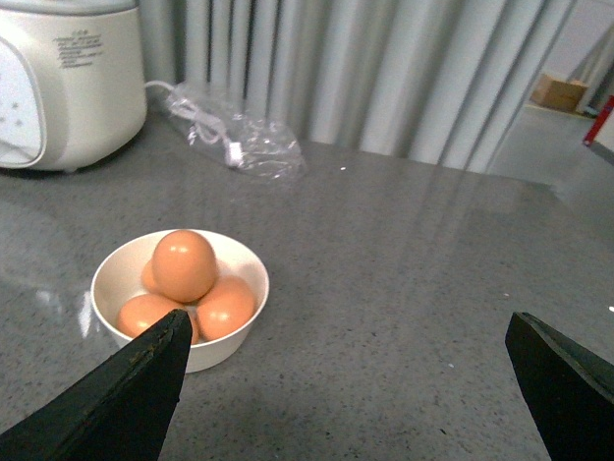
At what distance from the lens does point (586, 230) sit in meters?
0.571

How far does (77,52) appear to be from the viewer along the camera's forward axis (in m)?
0.365

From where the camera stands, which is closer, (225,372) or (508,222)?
(225,372)

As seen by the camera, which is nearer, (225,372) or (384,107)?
(225,372)

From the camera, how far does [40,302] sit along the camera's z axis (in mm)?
294

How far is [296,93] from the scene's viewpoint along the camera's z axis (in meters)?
0.643

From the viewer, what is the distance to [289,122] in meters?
0.668

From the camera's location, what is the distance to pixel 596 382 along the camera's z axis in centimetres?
7.2

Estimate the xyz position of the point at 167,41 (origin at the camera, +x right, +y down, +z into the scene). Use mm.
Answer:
(-215, -291, 602)

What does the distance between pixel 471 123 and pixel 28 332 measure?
0.654m

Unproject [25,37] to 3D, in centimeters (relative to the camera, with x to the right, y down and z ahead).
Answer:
(-23.9, -16.3, 33.2)

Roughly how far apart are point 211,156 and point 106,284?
30.3 centimetres

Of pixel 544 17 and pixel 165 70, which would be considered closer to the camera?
pixel 544 17

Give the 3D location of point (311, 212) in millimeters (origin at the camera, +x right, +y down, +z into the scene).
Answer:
(6, -21, 474)

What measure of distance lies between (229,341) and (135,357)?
179mm

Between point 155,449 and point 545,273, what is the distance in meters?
0.488

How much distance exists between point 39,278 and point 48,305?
0.107ft

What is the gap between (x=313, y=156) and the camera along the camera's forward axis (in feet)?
2.009

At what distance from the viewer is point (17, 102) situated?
35.4 centimetres

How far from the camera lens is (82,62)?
37.2 centimetres

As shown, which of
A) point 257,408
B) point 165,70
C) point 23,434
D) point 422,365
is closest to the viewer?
point 23,434

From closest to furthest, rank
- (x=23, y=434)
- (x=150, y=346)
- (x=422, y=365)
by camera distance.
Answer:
(x=23, y=434) < (x=150, y=346) < (x=422, y=365)

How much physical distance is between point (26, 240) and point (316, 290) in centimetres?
26.4
